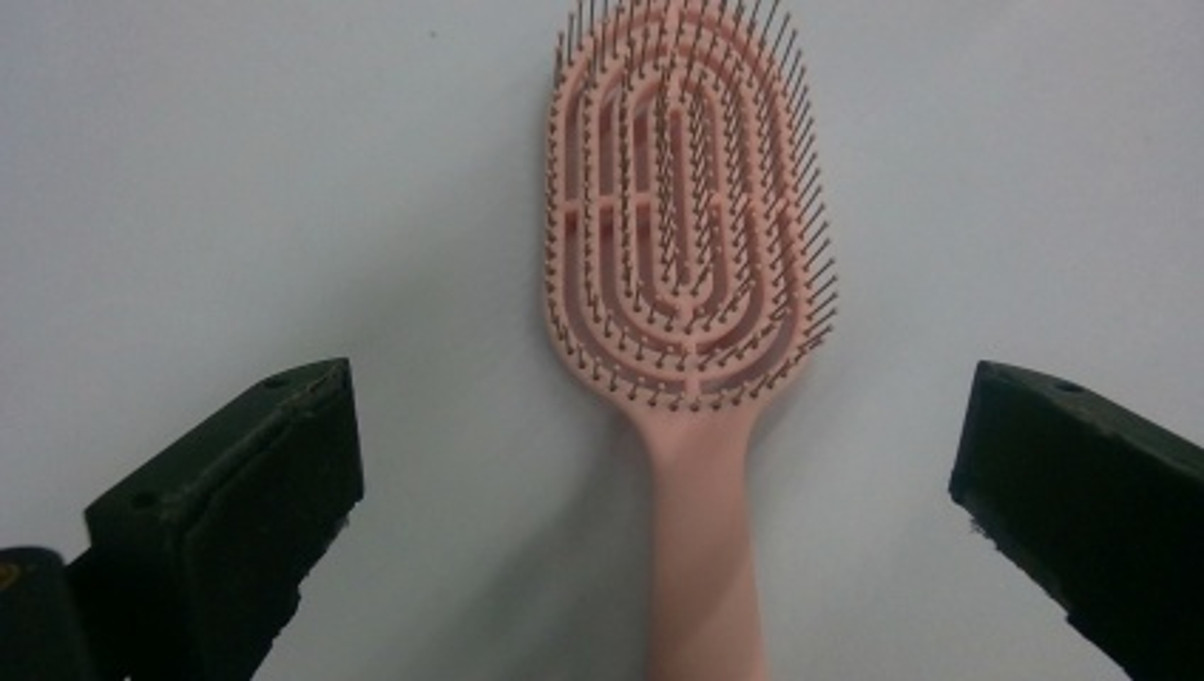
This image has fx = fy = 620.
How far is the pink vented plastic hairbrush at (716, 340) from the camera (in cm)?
16.5
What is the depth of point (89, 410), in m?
0.16
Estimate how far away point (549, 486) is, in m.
0.16
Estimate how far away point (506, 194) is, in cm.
18.1
